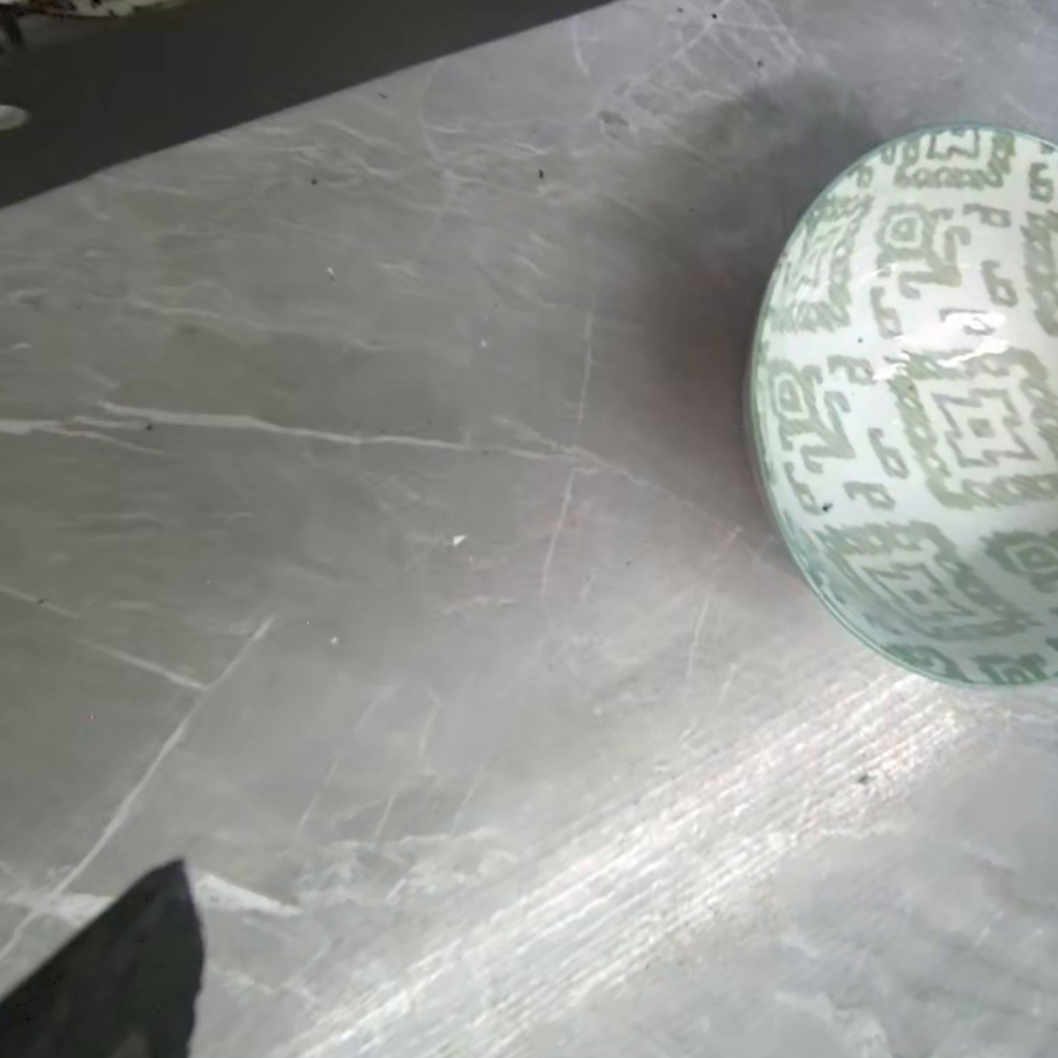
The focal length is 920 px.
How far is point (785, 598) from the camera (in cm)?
24.9
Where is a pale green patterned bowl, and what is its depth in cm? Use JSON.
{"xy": [980, 403], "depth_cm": 25.7}
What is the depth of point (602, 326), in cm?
24.4
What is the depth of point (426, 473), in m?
0.230
